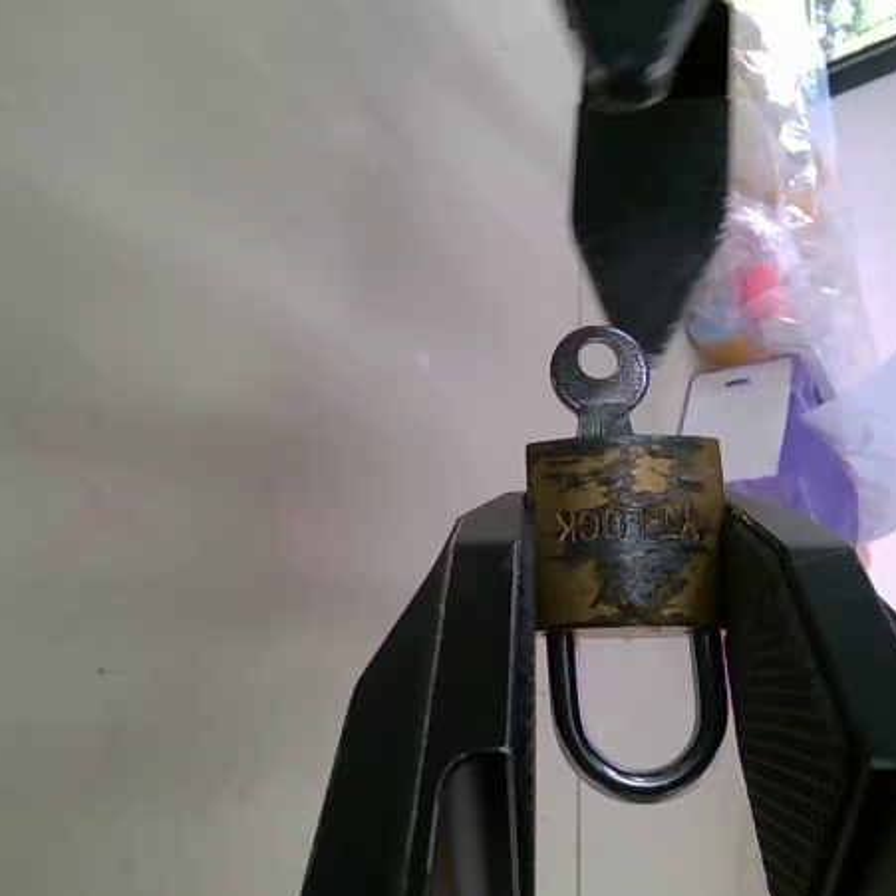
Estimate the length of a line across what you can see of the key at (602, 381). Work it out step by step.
Actual size ≈ 1.3 cm
Edges: (551, 381), (648, 381)
Apparent size = 648 − 551 = 97 px
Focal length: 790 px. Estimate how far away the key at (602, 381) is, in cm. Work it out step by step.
Distance = focal length × actual size / apparent size = 790 × 1.3 / 97 = 10.6 cm
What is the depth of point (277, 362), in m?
0.207
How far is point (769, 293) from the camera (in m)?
0.423
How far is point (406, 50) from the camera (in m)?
0.289
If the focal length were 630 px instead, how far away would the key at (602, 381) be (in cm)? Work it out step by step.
Distance = focal length × actual size / apparent size = 630 × 1.3 / 97 = 8.4 cm
